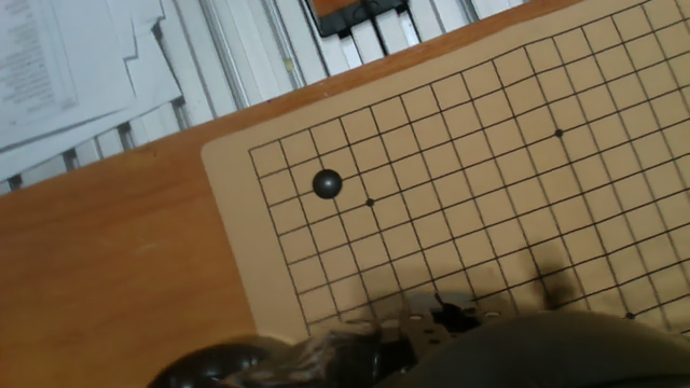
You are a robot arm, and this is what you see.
- Give an estimate of the distance between the stone @ (326, 184) and the surface at (553, 238).
- approximately 166 millimetres
- Length of the straight line joining the surface at (96, 332) and the surface at (348, 114)?
- approximately 241 millimetres
- I need to know if the surface at (348, 114) is closer than 200 millimetres to the camera. Return a boolean.
- false
- For this image, determine the depth of the stone @ (326, 184).
- approximately 353 millimetres
- Let me know the depth of the surface at (183, 164).
- approximately 362 millimetres
- Can you tell how far the surface at (79, 225) is from the camera?
- approximately 360 millimetres
- What's the range from the camera to the surface at (495, 234)?
- approximately 347 millimetres
